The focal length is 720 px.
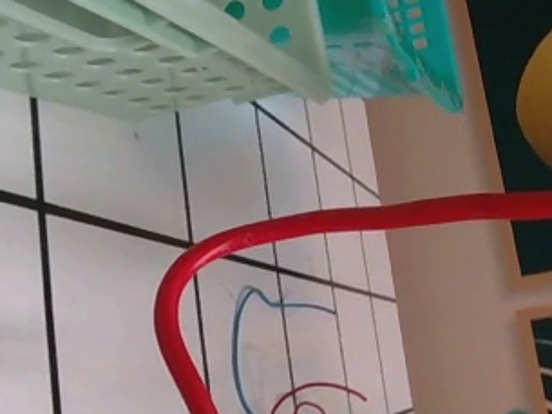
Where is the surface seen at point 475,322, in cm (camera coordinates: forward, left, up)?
(69.7, -19.1, -11.3)

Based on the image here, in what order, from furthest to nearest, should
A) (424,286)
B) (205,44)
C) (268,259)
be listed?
(424,286) > (268,259) > (205,44)

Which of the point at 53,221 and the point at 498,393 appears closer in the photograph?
the point at 53,221

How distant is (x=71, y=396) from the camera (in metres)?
0.22

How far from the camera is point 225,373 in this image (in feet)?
1.04

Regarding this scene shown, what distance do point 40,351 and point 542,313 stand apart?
57.1 cm

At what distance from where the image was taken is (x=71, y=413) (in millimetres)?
215

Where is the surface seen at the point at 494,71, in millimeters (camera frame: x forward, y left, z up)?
(742, -217, 134)

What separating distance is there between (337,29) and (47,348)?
0.530 feet

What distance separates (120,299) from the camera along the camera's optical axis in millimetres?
254

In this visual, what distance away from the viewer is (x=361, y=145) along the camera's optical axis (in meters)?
0.67

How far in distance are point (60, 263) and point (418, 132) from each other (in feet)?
1.89

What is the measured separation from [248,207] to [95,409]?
0.585 ft

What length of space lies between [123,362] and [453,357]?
0.51 meters

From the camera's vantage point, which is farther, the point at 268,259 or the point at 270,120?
the point at 270,120

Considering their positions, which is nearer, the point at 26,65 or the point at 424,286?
the point at 26,65

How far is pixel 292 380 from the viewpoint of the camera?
1.284 ft

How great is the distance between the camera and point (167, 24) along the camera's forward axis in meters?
0.17

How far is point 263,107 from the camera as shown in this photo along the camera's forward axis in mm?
443

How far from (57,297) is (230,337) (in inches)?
4.91

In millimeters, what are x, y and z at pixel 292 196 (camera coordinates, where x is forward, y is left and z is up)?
(458, -10, 6)

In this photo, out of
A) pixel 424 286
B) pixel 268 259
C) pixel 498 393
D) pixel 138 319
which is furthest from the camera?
pixel 424 286

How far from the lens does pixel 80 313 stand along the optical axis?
23.1 cm
